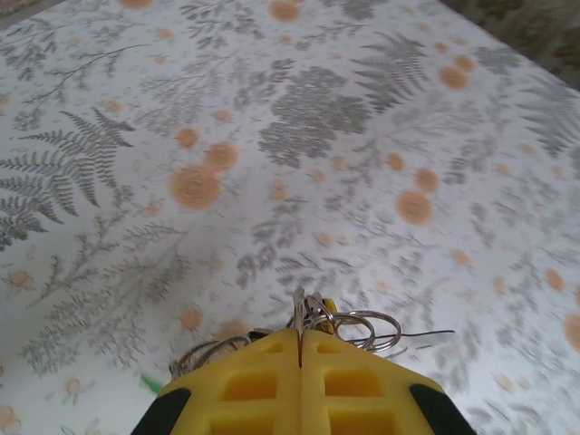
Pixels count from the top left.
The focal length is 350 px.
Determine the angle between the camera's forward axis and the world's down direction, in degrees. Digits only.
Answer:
27
